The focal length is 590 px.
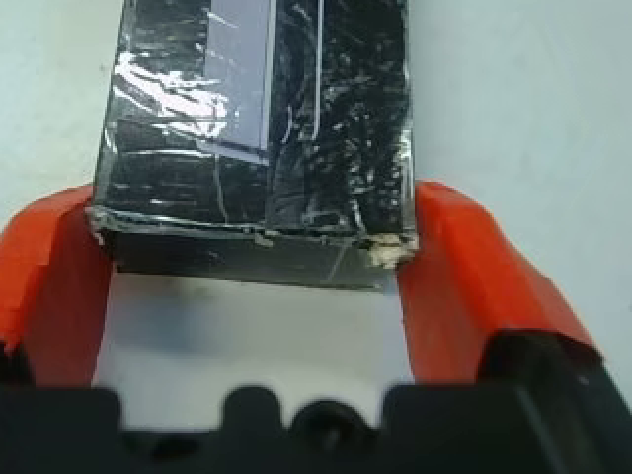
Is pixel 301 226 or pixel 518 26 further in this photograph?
pixel 518 26

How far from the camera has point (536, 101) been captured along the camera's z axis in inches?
6.31

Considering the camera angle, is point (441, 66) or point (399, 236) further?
point (441, 66)

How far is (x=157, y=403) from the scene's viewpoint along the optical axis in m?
0.112

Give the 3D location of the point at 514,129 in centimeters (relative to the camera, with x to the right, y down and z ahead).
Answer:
(4.9, -2.7, 15.6)

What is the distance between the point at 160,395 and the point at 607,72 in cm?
14.3

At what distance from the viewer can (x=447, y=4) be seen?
167 millimetres

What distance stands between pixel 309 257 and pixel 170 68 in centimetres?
4.4

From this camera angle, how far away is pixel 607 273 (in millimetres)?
145

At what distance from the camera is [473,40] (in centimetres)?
16.4

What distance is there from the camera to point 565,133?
0.158m

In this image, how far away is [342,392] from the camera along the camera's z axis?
0.121 m

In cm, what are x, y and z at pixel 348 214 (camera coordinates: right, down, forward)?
(0.6, -0.4, 10.5)

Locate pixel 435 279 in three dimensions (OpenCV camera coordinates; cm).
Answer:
(2.0, 0.7, 10.4)

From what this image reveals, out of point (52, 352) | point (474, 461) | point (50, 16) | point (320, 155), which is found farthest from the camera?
point (50, 16)

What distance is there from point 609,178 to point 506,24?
0.163 feet

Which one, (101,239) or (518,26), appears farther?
(518,26)

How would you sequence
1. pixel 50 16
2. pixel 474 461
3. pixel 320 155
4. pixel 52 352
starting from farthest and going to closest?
pixel 50 16 → pixel 320 155 → pixel 52 352 → pixel 474 461

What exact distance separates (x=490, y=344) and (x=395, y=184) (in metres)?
0.036

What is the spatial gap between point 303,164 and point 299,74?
0.74 inches

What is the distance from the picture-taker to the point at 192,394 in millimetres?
114

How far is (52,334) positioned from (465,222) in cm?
7.0

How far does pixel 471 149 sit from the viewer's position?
15.1cm
